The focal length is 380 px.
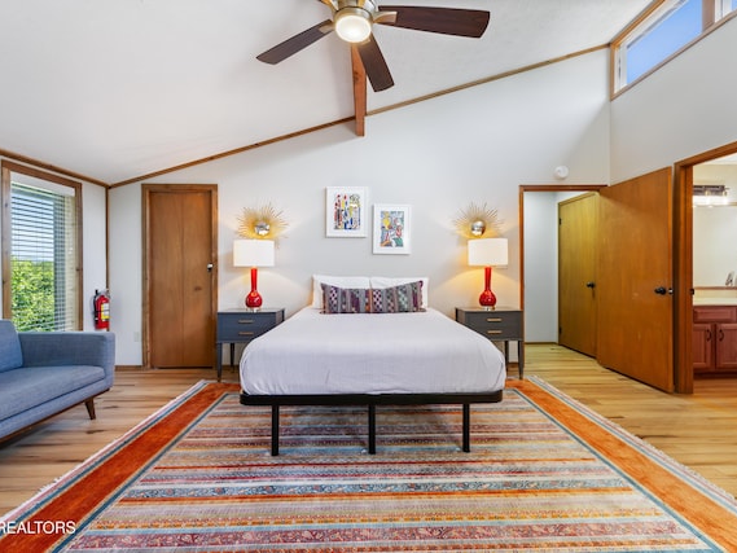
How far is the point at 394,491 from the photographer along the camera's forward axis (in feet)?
6.34

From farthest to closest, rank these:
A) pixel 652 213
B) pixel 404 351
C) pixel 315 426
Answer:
1. pixel 652 213
2. pixel 315 426
3. pixel 404 351

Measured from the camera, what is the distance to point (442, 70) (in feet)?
12.6

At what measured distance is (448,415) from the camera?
9.60 ft

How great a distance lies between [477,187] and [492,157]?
15.2 inches

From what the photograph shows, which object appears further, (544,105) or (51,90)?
(544,105)

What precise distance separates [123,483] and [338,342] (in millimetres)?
1327

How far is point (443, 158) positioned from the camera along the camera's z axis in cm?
440

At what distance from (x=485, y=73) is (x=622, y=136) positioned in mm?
1661

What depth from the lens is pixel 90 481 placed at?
2047mm

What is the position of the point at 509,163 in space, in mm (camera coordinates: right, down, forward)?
(1629, -1298, 4399)

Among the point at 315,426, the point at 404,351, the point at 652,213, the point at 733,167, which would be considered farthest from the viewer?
the point at 733,167

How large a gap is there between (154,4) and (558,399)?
157 inches

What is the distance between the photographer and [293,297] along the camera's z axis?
4.40m

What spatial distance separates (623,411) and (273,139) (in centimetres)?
428

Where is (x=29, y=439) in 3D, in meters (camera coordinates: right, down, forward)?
(-2.28, 1.10, 2.60)

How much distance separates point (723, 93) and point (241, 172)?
4.47 m

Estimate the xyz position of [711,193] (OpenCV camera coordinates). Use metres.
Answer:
(3.94, -0.95, 4.35)

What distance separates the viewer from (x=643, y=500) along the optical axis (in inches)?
72.2

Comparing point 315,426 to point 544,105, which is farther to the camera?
point 544,105

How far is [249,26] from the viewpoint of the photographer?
250 centimetres

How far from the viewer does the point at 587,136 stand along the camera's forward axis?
4.40m

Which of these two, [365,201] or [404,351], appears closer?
[404,351]
